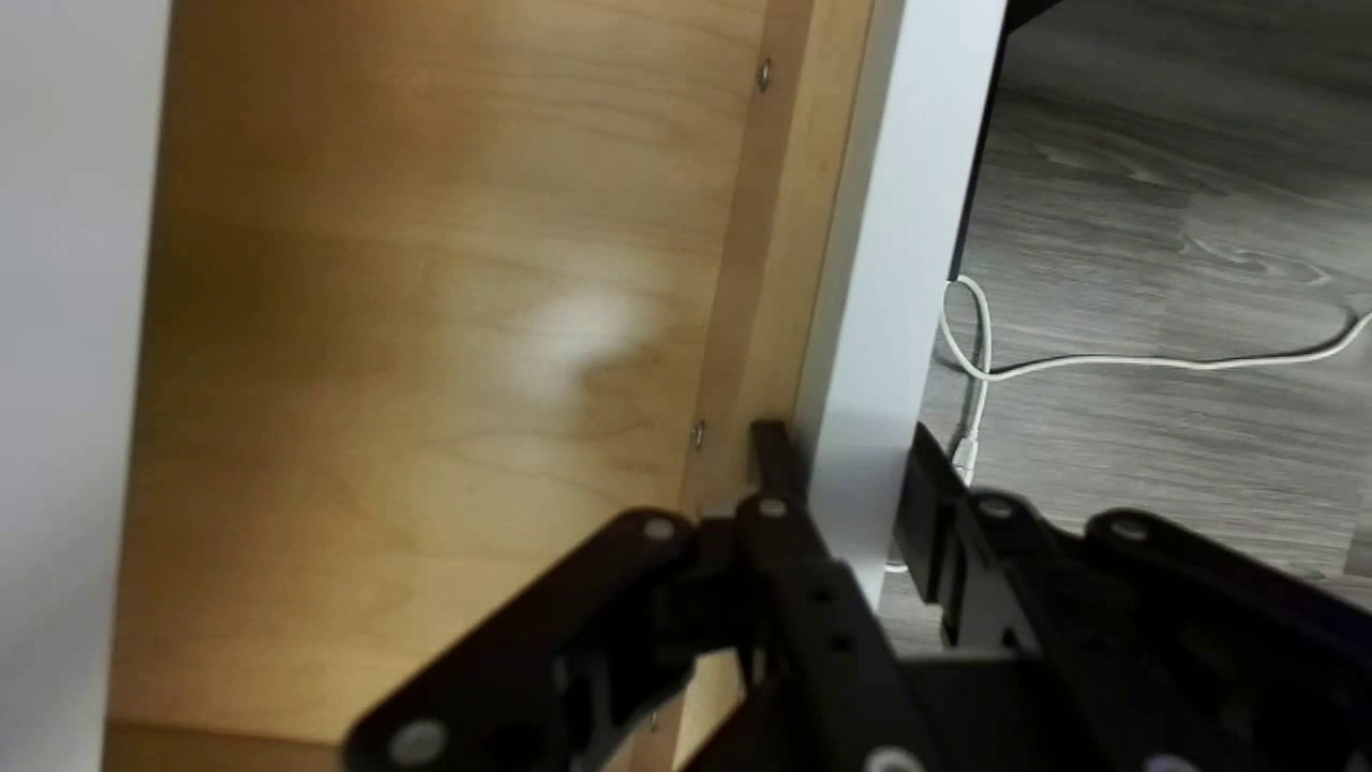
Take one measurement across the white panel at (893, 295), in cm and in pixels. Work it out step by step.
Actual size ≈ 2.3 cm
Endpoints: (821, 281), (941, 305)
Size in the image = √((941 - 821)² + (305 - 281)²) = 122 px
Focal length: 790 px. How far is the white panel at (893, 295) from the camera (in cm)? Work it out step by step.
Depth = focal length × actual size / size in the image = 790 × 2.3 / 122 = 14.9 cm
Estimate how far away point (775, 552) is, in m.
0.11
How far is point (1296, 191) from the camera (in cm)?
102.0
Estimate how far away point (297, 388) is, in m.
0.21
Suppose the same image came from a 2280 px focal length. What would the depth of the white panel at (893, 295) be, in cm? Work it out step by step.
Depth = focal length × actual size / size in the image = 2280 × 2.3 / 122 = 43.0 cm
